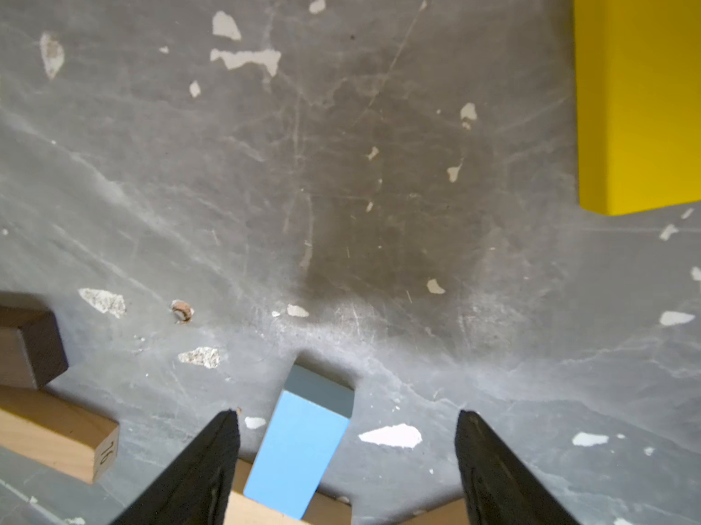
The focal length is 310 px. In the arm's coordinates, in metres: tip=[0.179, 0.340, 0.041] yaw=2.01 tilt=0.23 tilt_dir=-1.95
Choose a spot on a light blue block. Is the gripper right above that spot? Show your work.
Light blue block: at (314, 406)
Where the gripper would land: (355, 360)
Gap right in the image ≈ -0.014 m
Gap up in the image ≈ -0.010 m
Image right, in the arm's axes = (cos(yaw), sin(yaw)) = (cos(2.01), sin(2.01)) = (-0.425, 0.905)
Image up, in the arm's axes = (-sin(yaw), cos(yaw)) = (-0.905, -0.425)
Move = gap right × image right + gap up × image up = -0.014 × (-0.425, 0.905) + (-0.010) × (-0.905, -0.425) = (0.015, -0.008) m
Goal = tip + move = (0.179, 0.340) + (0.015, -0.008) = (0.194, 0.332) m
Distance to move = √(0.015² + (-0.008)²) = 0.017 m
Lined up (within 0.02 m)? 0.017 < 0.02, so yes
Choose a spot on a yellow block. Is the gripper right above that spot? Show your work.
Yellow block: at (661, 31)
Where the gripper would land: (355, 360)
Gap right in the image ≈ 0.074 m
Gap up in the image ≈ 0.104 m
Image right, in the arm's axes = (cos(yaw), sin(yaw)) = (cos(2.01), sin(2.01)) = (-0.425, 0.905)
Image up, in the arm's axes = (-sin(yaw), cos(yaw)) = (-0.905, -0.425)
Move = gap right × image right + gap up × image up = 0.074 × (-0.425, 0.905) + 0.104 × (-0.905, -0.425) = (-0.126, 0.023) m
Goal = tip + move = (0.179, 0.340) + (-0.126, 0.023) = (0.053, 0.363) m
Distance to move = √((-0.126)² + 0.023²) = 0.128 m
Lined up (within 0.02 m)? 0.128 ≥ 0.02, so no
